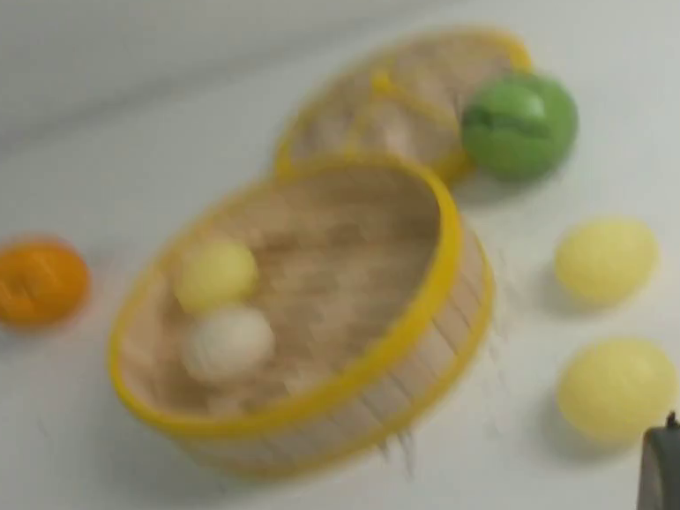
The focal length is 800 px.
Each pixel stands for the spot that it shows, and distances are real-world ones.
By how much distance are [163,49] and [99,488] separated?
0.438 meters

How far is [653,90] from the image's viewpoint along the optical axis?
49.6 cm

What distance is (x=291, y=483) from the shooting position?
426 millimetres

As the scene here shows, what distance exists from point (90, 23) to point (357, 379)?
509 millimetres

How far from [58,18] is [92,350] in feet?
1.119

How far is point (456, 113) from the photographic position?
0.535m

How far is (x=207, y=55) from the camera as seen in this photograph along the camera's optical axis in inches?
30.47

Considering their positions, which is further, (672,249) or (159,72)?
(159,72)

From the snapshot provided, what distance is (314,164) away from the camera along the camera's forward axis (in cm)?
51.9

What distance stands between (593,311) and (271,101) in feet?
1.202

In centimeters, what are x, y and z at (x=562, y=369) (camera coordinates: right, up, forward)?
(11.3, -5.8, 39.5)

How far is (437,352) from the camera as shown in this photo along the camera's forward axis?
0.406 meters

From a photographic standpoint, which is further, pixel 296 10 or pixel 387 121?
pixel 296 10

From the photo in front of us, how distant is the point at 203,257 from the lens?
50.4 cm

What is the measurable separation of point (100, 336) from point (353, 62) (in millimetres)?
290

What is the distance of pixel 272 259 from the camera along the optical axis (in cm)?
52.2

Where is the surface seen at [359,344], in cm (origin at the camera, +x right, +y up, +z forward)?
(1.0, -4.8, 42.9)

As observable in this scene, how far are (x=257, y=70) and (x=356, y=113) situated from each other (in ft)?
0.572

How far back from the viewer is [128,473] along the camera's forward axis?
1.578 ft

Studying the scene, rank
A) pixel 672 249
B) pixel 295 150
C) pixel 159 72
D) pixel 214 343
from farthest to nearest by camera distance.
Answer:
pixel 159 72
pixel 295 150
pixel 214 343
pixel 672 249

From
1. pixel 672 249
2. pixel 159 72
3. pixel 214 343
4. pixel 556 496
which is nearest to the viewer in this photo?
pixel 556 496

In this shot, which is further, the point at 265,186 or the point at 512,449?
the point at 265,186

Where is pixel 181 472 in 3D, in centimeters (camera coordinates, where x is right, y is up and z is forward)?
(-8.9, -12.3, 46.4)
